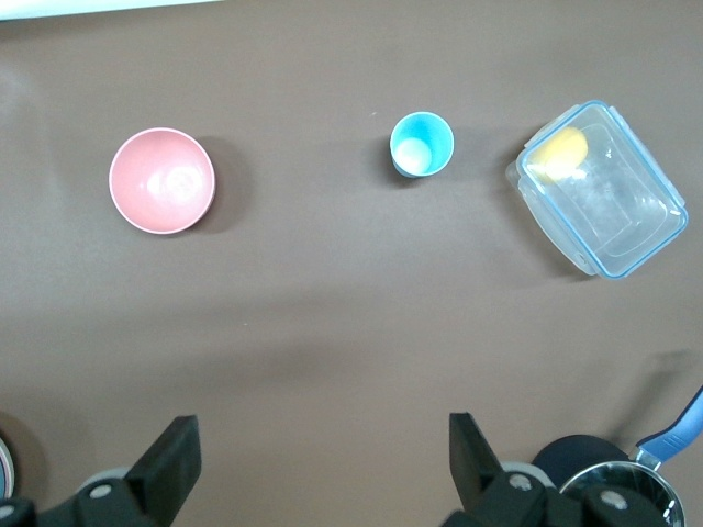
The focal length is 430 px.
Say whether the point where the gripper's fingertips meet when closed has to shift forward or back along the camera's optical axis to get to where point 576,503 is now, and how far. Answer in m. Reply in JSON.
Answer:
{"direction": "back", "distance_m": 0.061}

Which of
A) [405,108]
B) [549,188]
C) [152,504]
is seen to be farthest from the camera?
[405,108]

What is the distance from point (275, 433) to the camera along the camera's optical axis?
613 mm

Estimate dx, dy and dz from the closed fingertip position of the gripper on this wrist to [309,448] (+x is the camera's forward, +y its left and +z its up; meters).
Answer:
(0.450, 0.054, -0.206)

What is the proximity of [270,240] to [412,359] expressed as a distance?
0.862 feet

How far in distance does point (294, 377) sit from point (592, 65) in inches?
23.92

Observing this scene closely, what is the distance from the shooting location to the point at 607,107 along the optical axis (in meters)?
0.537

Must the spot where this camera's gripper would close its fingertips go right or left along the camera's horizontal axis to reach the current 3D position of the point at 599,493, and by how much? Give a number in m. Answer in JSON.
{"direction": "right", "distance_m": 0.068}

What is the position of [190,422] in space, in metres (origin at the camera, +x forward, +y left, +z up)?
(0.143, 0.055, -0.053)

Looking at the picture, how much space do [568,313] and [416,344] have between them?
0.222 metres

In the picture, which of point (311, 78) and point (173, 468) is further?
point (311, 78)

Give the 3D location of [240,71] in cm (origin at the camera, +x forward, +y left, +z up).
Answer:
(59.0, 15.9, 27.0)

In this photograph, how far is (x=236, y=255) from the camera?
23.71 inches

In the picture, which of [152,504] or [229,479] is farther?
[229,479]

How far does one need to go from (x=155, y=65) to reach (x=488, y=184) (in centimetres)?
49.6

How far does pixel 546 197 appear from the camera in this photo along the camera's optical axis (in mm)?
515

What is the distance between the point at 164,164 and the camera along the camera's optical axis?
58.2cm

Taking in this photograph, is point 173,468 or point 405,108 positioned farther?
point 405,108

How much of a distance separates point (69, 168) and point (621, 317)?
81.5 centimetres

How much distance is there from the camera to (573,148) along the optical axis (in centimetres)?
55.9

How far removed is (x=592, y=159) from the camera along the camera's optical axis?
56.2 cm

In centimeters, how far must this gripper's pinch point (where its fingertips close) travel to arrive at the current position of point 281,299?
45.0

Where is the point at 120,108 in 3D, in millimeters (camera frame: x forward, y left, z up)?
(593, 329, 221)

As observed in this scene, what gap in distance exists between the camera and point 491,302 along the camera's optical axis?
605 mm

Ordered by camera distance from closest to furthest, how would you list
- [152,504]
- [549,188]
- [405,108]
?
[152,504] < [549,188] < [405,108]

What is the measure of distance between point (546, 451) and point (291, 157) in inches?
21.83

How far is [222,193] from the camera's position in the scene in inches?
23.55
